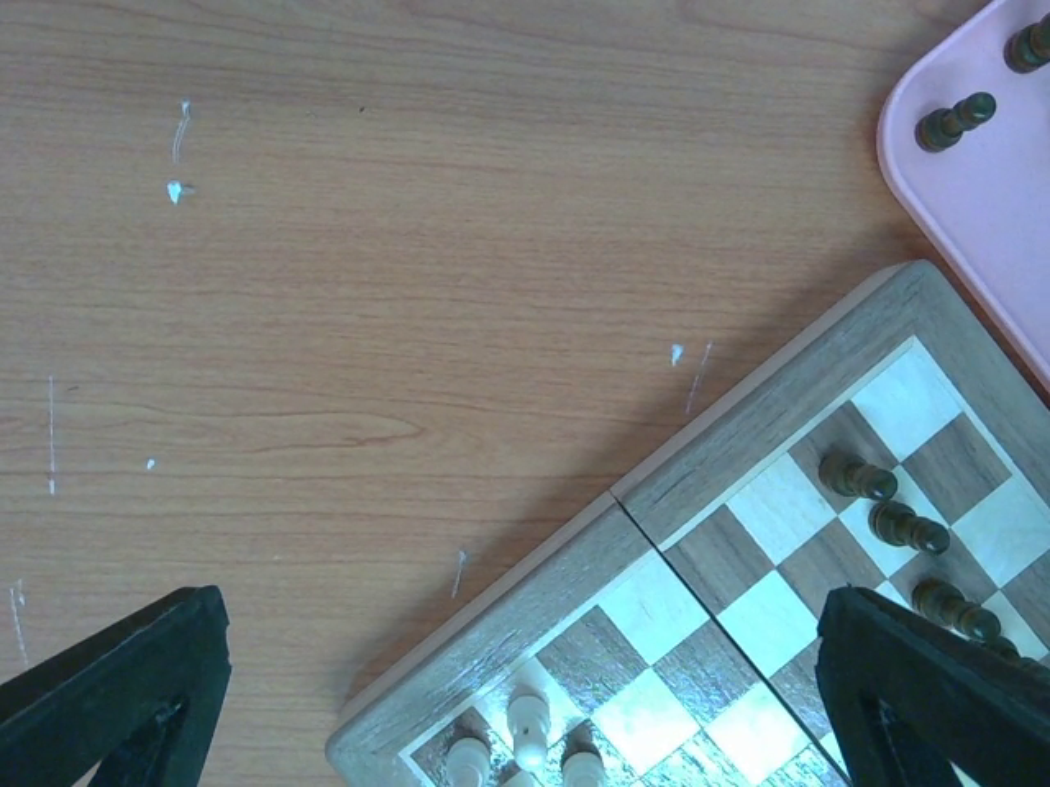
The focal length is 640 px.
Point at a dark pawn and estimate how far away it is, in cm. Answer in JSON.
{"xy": [894, 523], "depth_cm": 22.0}
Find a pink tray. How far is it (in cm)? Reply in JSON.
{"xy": [978, 195], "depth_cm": 25.0}
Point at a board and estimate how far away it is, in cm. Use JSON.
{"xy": [668, 656], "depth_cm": 23.3}
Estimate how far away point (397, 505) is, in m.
0.25
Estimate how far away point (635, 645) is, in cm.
23.2
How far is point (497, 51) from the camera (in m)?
0.25
